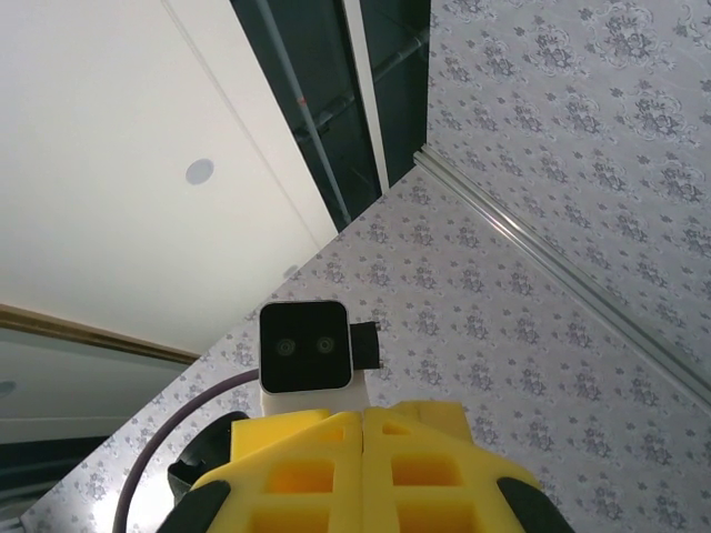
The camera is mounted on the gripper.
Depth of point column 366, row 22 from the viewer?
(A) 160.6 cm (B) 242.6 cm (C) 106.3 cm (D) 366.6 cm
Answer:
B
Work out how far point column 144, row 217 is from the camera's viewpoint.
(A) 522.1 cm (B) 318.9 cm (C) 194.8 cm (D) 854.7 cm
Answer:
C
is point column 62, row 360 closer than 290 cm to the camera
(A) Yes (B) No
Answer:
A
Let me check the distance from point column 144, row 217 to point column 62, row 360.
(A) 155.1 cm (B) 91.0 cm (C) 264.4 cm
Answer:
B
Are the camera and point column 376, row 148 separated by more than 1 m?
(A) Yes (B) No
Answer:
A
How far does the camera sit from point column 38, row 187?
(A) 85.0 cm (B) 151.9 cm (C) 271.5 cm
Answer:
B
